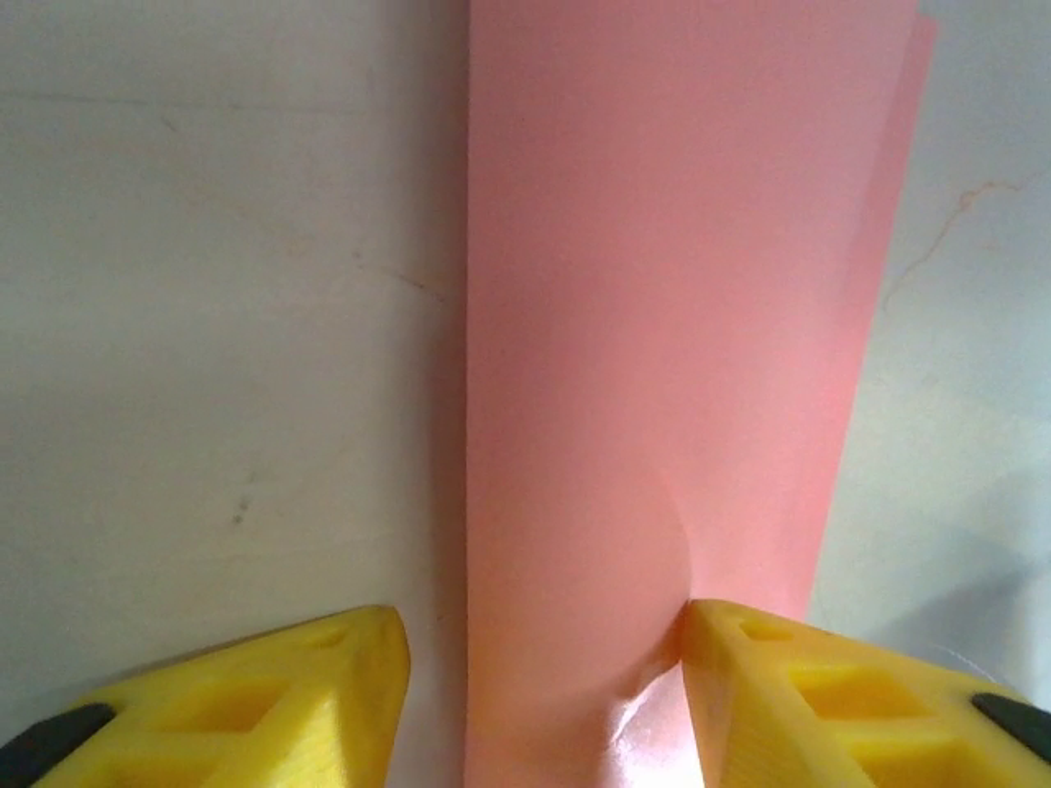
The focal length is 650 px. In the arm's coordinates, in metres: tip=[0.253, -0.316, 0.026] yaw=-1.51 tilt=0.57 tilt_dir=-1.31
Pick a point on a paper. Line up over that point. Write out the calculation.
Paper: pixel (657, 329)
Spot straight below the gripper: (516, 611)
Error right in the picture ≈ 0.029 m
Error up in the picture ≈ 0.039 m
Picture right, in the arm's axes = (cos(yaw), sin(yaw)) = (cos(-1.51), sin(-1.51)) = (0.061, -0.998)
Picture up, in the arm's axes = (-sin(yaw), cos(yaw)) = (0.998, 0.061)
Move = error right * picture right + error up * picture up = 0.029 * (0.061, -0.998) + 0.039 * (0.998, 0.061) = (0.041, -0.027) m
Goal = tip + move = (0.253, -0.316) + (0.041, -0.027) = (0.294, -0.343) m
Length of the move = sqrt(0.041^2 + (-0.027)^2) = 0.049 m
Lined up already (within 0.02 m)? 0.049 >= 0.02, so no
